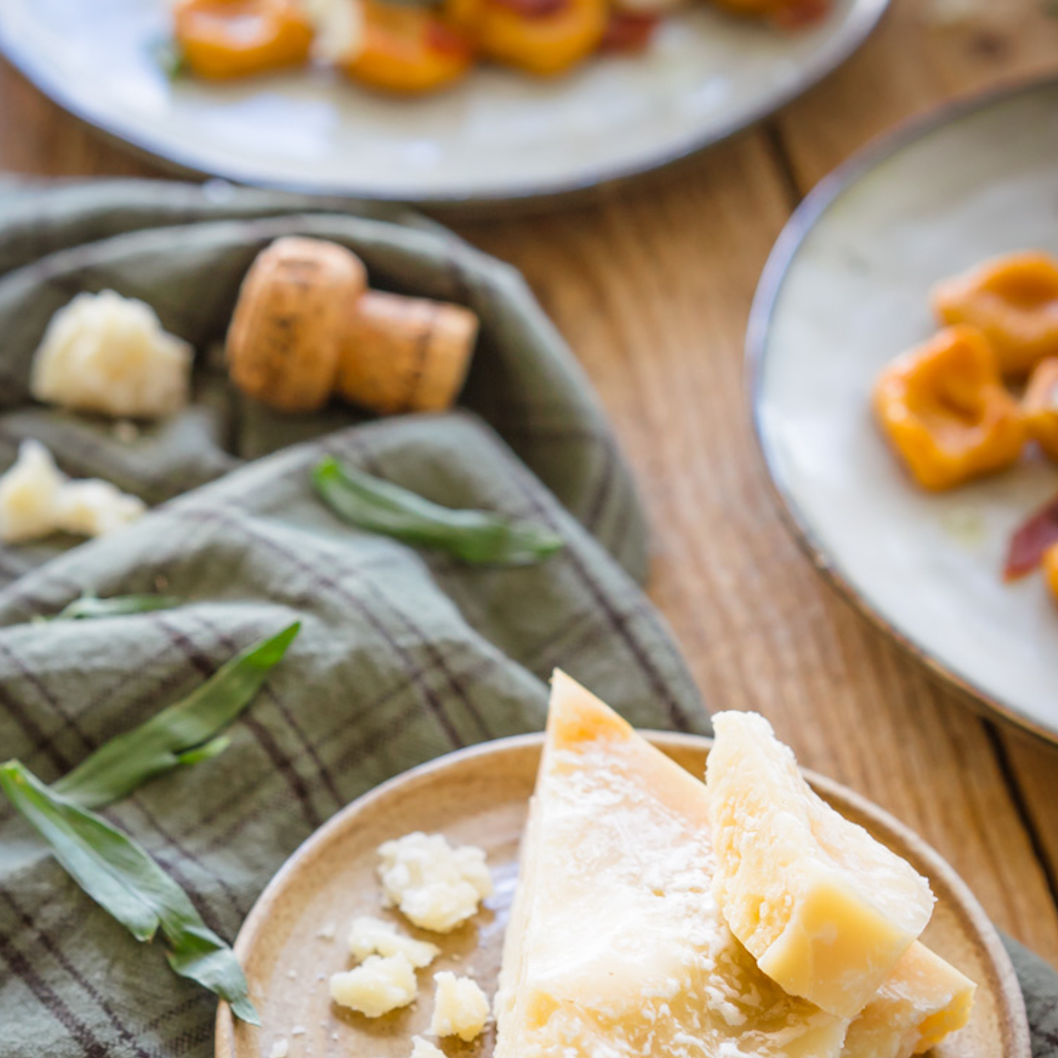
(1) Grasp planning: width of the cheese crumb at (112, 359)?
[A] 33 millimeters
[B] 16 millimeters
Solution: [A]
